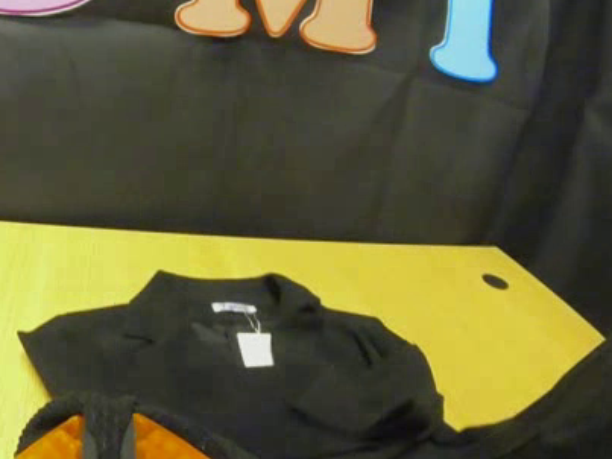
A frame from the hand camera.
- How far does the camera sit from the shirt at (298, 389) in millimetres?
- about 409 millimeters
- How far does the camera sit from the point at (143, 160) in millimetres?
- about 667 millimeters
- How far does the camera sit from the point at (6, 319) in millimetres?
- about 403 millimeters
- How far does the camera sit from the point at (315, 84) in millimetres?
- about 714 millimeters
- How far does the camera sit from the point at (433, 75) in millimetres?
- about 790 millimeters
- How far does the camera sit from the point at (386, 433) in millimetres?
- about 372 millimeters
